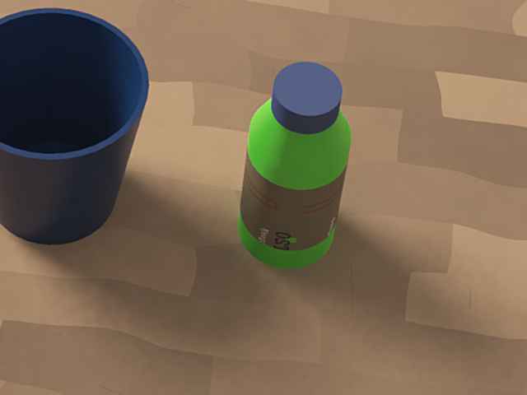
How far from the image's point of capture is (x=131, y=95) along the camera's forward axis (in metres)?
0.87

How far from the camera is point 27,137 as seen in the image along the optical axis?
92.2 cm

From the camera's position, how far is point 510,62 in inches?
38.90

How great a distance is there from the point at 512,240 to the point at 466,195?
0.03 meters

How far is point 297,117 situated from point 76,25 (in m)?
0.12

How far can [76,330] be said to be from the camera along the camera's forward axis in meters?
0.87

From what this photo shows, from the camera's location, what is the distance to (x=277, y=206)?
0.86m

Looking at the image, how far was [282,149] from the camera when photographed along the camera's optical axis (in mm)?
839

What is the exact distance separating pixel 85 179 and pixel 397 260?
0.521 ft

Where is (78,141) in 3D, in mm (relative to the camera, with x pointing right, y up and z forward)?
(-89, 27, 926)

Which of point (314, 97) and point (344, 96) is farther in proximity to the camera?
point (344, 96)

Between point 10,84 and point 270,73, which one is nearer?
point 10,84

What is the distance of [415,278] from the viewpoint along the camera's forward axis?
905mm

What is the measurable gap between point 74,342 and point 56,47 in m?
0.14

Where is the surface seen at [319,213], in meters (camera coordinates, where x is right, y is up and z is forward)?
(0.025, -0.007, 0.871)

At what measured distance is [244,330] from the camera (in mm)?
880

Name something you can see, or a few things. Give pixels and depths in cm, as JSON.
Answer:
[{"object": "bottle", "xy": [295, 169], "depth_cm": 84.1}]

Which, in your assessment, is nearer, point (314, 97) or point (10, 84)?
point (314, 97)
